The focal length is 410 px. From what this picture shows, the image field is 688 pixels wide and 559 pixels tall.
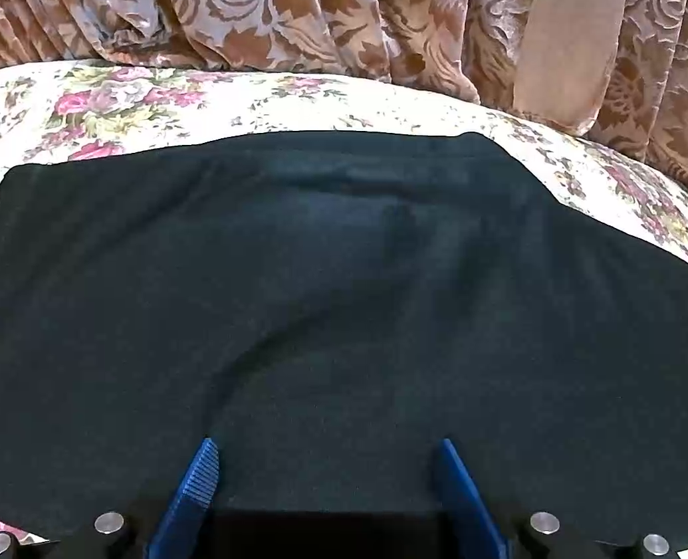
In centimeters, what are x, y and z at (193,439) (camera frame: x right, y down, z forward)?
(-4.7, 4.9, 11.5)

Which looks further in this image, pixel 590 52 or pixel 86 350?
pixel 590 52

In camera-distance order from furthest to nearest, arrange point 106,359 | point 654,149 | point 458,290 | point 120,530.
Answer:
point 654,149
point 458,290
point 106,359
point 120,530

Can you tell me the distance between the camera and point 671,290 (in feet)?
0.660

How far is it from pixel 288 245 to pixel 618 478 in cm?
16.8

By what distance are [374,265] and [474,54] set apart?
1.407 ft

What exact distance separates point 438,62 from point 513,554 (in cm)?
47.6

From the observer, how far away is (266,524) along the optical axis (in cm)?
9.8

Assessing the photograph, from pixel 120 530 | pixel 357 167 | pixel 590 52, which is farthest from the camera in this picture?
pixel 590 52

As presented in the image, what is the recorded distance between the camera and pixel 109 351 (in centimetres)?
13.4

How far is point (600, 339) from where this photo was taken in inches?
6.49

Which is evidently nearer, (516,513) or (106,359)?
(516,513)

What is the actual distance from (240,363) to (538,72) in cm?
47.7

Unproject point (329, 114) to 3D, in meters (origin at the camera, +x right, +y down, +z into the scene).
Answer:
(-0.012, -0.143, 0.335)

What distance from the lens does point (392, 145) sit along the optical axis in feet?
0.733

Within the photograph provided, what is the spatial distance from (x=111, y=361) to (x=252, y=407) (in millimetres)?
58

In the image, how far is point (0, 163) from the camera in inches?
10.11

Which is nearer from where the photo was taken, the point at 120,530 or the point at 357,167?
the point at 120,530

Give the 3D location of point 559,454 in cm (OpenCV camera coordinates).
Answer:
(7.9, 6.0, 12.4)

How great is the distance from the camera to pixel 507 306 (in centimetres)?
16.7

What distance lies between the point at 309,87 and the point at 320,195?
0.782ft

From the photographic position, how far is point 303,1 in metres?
0.376

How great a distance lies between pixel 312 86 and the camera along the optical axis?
0.384 metres
